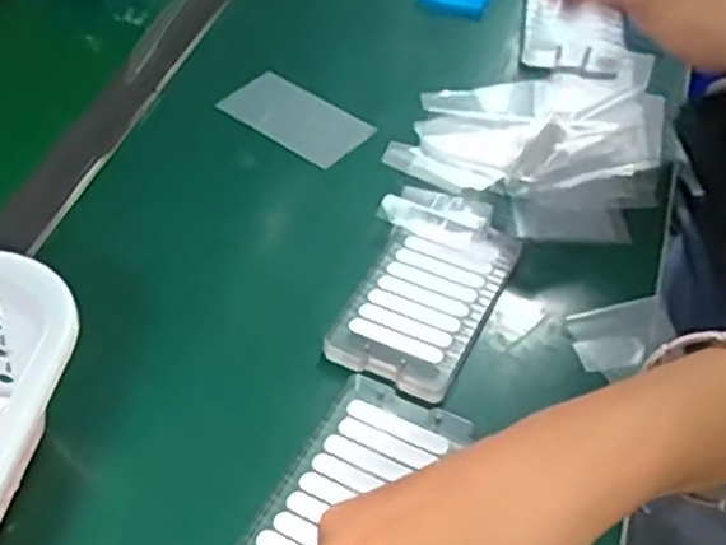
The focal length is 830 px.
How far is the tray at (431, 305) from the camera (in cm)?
45.6
